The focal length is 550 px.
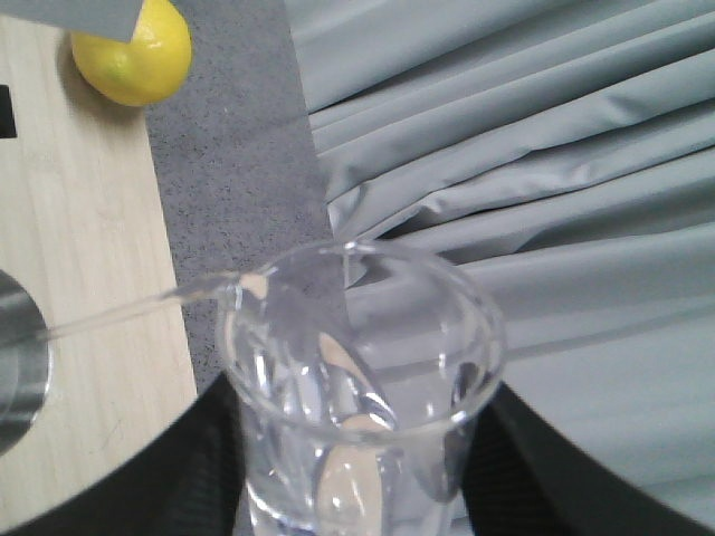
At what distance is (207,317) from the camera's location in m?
0.423

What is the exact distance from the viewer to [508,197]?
1.961 feet

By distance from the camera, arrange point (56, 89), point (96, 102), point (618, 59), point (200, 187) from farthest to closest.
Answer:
point (618, 59) > point (200, 187) > point (96, 102) > point (56, 89)

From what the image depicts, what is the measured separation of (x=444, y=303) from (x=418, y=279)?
0.052 feet

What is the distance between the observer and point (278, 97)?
634 millimetres

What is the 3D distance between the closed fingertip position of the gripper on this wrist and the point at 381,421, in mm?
27

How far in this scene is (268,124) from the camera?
594 millimetres

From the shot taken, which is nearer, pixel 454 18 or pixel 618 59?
pixel 618 59

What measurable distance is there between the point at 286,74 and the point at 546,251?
1.222 feet

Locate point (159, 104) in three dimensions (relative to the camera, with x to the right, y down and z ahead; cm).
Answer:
(-15.7, -11.7, 42.7)

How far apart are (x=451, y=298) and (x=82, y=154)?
267 mm

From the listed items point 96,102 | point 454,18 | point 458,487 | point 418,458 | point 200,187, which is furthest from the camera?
point 454,18

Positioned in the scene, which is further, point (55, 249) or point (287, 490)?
point (55, 249)

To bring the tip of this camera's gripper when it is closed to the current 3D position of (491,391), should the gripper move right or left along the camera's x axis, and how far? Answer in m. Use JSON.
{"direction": "right", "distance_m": 0.023}

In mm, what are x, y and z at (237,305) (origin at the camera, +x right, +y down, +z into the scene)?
(-23, 9, 100)

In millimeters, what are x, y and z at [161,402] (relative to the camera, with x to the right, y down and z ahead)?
(-121, 89, 334)

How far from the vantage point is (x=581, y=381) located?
62.4 cm

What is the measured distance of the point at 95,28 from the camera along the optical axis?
130mm

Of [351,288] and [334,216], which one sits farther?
[334,216]

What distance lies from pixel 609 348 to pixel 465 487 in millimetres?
583

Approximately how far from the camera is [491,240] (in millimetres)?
612

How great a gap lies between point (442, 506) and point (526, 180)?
520mm

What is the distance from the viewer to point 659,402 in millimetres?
583

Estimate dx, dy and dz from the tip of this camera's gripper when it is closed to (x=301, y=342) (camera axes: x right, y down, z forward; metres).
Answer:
(-0.015, -0.011, 0.012)

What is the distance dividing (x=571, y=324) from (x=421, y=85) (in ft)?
1.090

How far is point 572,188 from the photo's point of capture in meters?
0.581

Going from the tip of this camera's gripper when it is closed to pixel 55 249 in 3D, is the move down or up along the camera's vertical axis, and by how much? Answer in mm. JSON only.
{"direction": "up", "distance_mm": 35}
